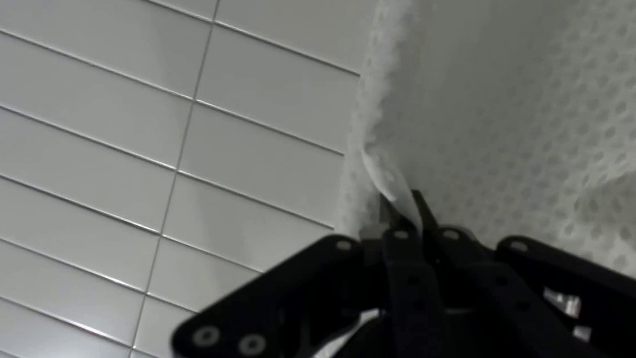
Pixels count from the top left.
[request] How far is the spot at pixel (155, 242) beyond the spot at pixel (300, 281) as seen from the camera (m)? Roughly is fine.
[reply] roughly 0.32 m
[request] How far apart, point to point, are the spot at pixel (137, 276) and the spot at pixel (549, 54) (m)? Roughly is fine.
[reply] roughly 0.42 m
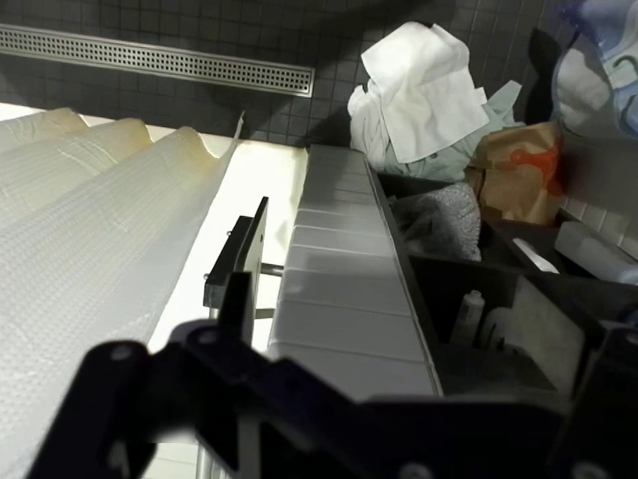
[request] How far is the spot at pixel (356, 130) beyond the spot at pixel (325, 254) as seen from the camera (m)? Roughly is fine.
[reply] roughly 0.66 m
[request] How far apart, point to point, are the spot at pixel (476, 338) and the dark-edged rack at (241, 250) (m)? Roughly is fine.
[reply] roughly 0.39 m
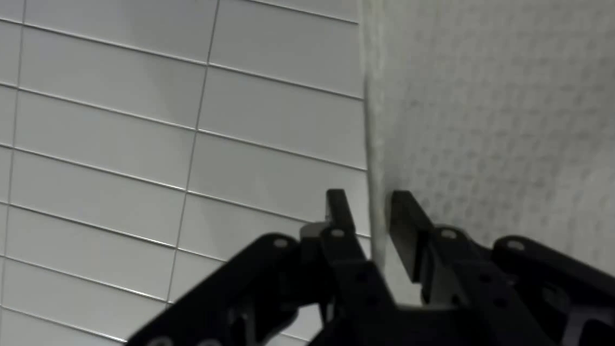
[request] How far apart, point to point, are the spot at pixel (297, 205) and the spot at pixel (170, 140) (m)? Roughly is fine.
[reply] roughly 0.16 m
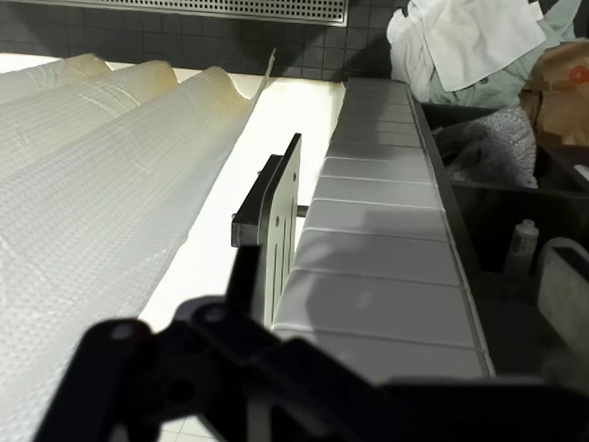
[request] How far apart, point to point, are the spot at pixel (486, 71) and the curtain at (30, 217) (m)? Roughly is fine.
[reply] roughly 0.95 m
